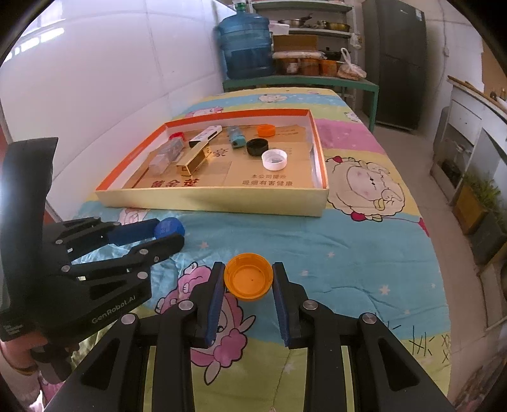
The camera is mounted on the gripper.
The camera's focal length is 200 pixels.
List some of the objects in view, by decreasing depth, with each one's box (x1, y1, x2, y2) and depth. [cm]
white plastic bag: [337, 48, 367, 80]; 67.8 cm
clear plastic bottle: [149, 137, 183, 176]; 27.3 cm
shallow cardboard box: [96, 109, 328, 216]; 26.5 cm
teal plastic lighter: [227, 126, 246, 148]; 26.5 cm
shallow cardboard box: [123, 125, 314, 189]; 25.0 cm
black bottle cap: [247, 138, 268, 157]; 24.9 cm
white bottle cap: [261, 149, 287, 171]; 23.7 cm

